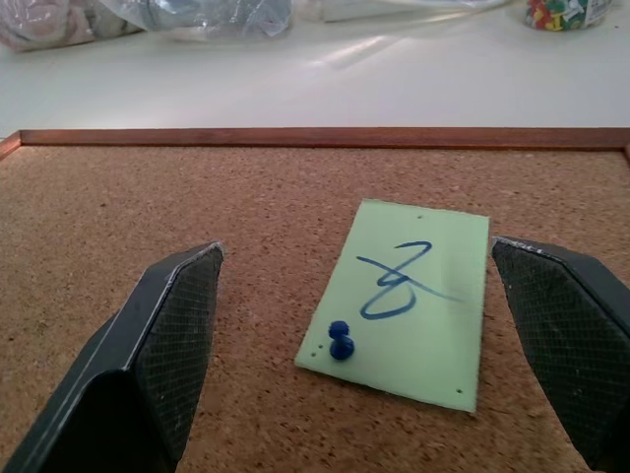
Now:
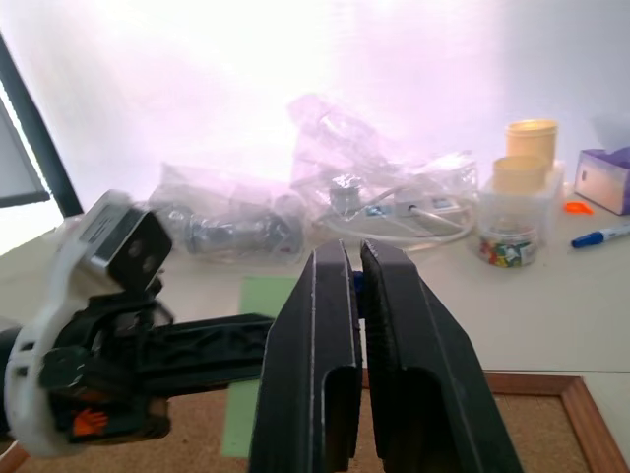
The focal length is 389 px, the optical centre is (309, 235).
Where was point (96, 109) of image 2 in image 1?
out of view
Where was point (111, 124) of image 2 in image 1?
out of view
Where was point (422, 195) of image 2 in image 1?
out of view
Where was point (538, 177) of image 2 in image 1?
out of view
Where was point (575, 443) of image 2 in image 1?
out of view
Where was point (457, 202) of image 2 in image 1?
out of view
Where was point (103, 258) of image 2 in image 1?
out of view
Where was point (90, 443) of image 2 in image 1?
moved
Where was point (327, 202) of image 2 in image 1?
out of view
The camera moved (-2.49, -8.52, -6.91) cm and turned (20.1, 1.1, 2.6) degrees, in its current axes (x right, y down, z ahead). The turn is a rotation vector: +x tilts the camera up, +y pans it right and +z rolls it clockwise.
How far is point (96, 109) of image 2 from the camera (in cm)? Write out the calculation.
Match in image 1: out of view, so can't triangulate
Estimated depth ≈ 80.8 cm
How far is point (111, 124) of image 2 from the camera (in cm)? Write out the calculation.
Match in image 1: out of view, so can't triangulate
Estimated depth ≈ 81.7 cm
